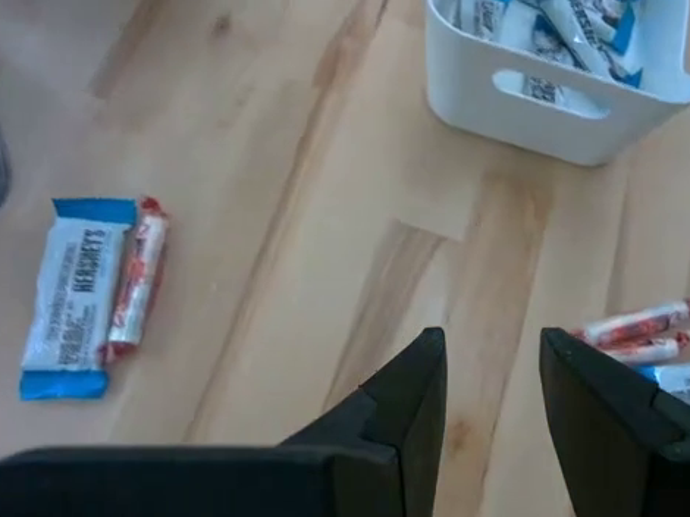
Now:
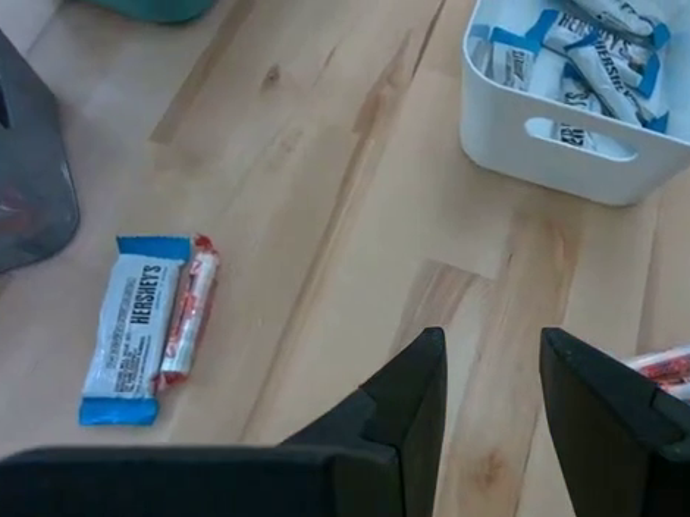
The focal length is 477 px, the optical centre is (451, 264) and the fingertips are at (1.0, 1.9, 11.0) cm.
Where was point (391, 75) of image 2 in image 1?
[352, 26]
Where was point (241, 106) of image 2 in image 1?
[188, 57]
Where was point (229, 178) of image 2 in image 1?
[176, 135]
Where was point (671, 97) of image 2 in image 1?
[646, 53]
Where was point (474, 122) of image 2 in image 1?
[441, 76]
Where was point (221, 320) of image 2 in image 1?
[172, 286]
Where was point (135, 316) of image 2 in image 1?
[78, 284]
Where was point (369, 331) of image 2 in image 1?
[332, 297]
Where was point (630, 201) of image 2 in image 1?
[601, 161]
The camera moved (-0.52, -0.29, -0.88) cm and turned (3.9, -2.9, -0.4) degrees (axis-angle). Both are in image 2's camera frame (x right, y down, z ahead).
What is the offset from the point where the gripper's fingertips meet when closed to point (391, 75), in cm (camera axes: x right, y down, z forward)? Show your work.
Match in image 1: (352, 26)
Lens distortion: small
With the camera's turn undone = (352, 26) rotated by (-3.9, 2.9, 0.4) degrees = (381, 67)
Shift in x = 381 − 391 = -10 px
Pixels from centre = 381 − 451 = -70 px
Depth = (focal length × move right − pixels from centre × move ahead) / shift = (477 × (-0.52) − (-70) × (-0.88)) / (-10) = (-248.04 − 61.6) / (-10) = -309.64 / (-10) = 31.0 cm
Right of the camera = (x − centre x) × depth / focal length = (391 − 451) × 31.0 / 477 = -3.9 cm
Down from the camera = (y − centre y) × depth / focal length = (75 − 264) × 31.0 / 477 = -12.3 cm
Offset = (right, down, depth) − fingertips = (-3.9, -12.3, 31.0) − (1.0, 1.9, 11.0) = (-4.9, -14.2, 20.0) cm
Would the fingertips close on that exact spot? no
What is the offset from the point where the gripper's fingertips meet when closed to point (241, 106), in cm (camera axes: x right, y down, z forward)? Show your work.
Match in image 1: (188, 57)
Lens distortion: small, but the parallax is too slight for a reliable depth
Depth by eye ≈ 28.9 cm
Right of the camera ≈ -12.9 cm
Down from the camera ≈ -9.6 cm
Offset = (right, down, depth) − fingertips = (-12.9, -9.6, 28.9) − (1.0, 1.9, 11.0) = (-13.9, -11.5, 17.9) cm
Would the fingertips close on that exact spot? no
